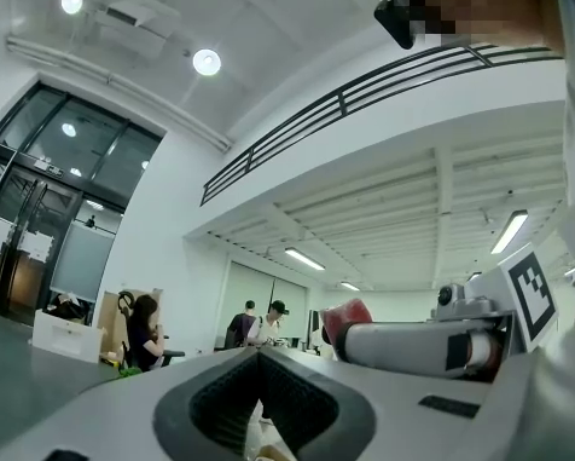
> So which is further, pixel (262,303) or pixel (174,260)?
pixel (262,303)
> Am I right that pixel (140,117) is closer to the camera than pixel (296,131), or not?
no
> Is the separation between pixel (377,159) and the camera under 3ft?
no
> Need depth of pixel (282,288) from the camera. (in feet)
17.8
